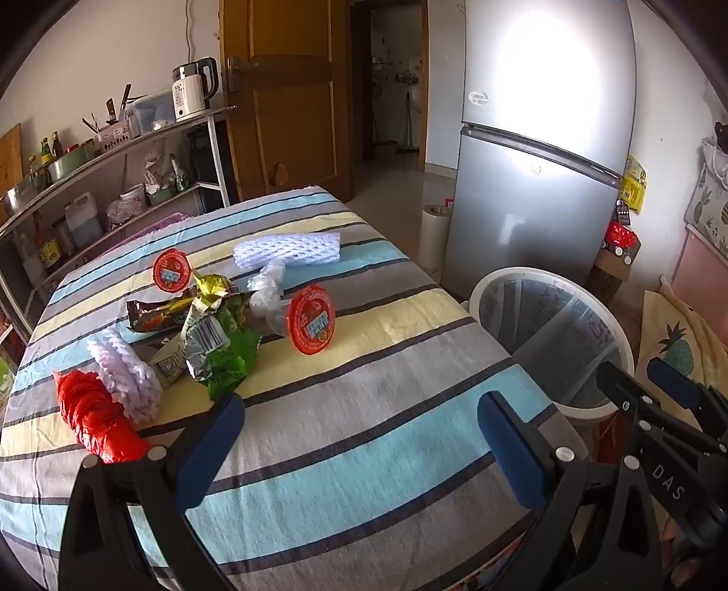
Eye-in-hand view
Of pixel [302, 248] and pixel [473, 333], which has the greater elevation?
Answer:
Pixel [302, 248].
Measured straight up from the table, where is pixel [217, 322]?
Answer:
Around 5.7 cm.
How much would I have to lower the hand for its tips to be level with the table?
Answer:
Around 4.2 cm.
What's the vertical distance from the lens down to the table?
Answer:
Around 15.6 cm.
